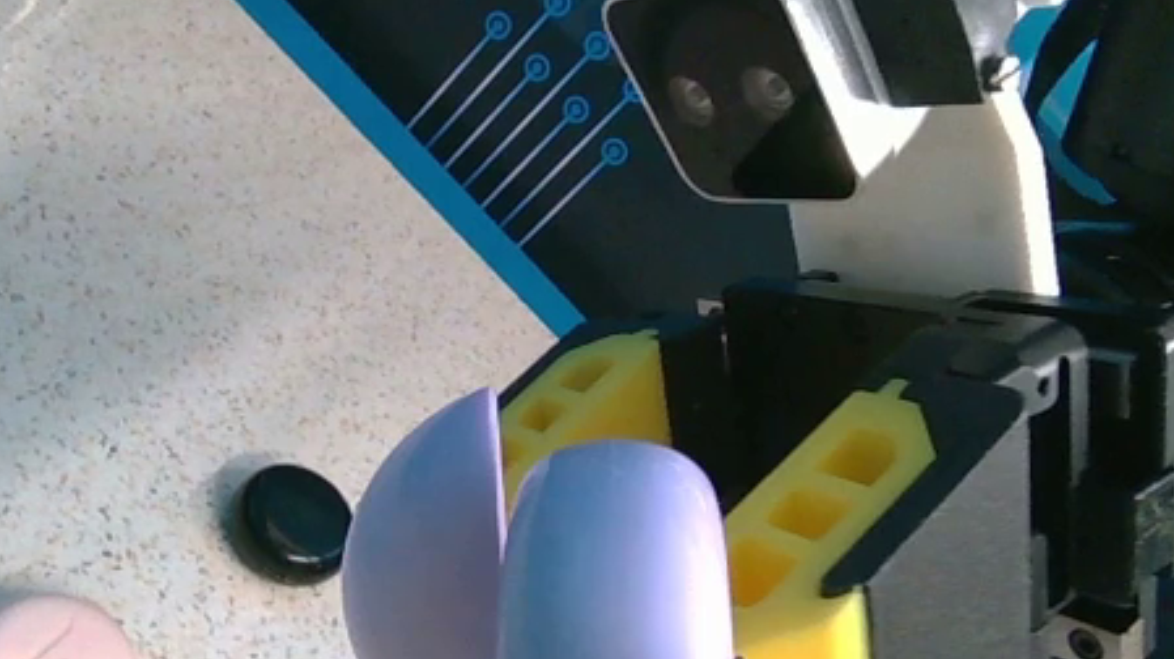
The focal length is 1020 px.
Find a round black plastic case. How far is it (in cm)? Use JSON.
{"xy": [294, 519], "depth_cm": 37.7}
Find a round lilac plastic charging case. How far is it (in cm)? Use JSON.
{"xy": [605, 605], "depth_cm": 7.8}
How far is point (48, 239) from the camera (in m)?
0.402
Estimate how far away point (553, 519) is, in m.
0.084
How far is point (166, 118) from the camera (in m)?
0.503
